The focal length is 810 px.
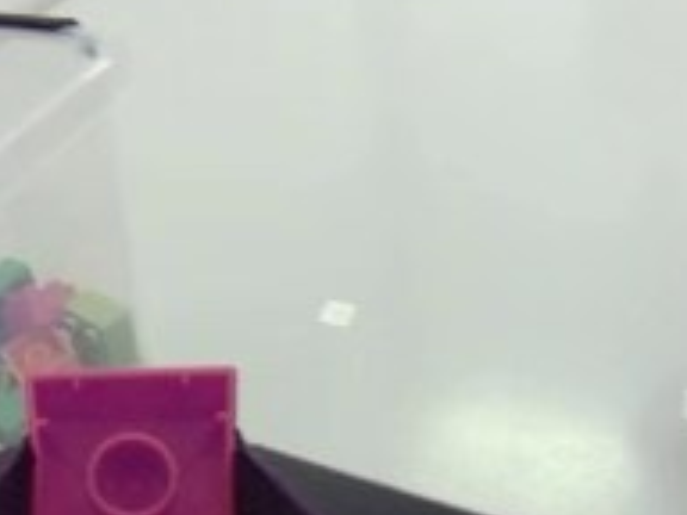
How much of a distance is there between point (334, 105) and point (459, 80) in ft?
0.32

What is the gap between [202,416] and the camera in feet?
0.35

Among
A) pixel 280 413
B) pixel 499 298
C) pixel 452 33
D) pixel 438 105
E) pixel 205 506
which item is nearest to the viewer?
pixel 205 506

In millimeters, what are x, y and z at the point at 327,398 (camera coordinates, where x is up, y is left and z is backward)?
(-68, 7, -388)

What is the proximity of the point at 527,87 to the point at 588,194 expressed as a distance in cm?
12.6

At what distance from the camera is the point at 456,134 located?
543mm

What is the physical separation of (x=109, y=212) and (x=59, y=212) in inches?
1.31

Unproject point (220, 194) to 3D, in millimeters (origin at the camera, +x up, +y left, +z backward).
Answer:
(40, 79, -515)

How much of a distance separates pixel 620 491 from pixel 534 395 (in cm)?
6.6

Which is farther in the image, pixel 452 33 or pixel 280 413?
pixel 452 33

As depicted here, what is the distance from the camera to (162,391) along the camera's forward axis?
0.11m

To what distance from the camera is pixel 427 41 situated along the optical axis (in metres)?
0.64

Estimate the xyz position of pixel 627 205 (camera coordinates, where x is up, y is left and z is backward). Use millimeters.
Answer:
(30, -175, -475)

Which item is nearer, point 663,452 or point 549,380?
point 663,452

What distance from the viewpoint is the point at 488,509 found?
0.34 meters

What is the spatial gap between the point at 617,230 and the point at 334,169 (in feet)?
0.60

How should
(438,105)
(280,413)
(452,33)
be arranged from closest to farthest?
(280,413)
(438,105)
(452,33)

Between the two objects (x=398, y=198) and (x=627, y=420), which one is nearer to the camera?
(x=627, y=420)

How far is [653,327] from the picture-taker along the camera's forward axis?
1.328ft

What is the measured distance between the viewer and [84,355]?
1.162ft

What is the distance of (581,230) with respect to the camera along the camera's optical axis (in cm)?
46.1

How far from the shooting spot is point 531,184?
19.58 inches

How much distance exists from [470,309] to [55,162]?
0.754 feet
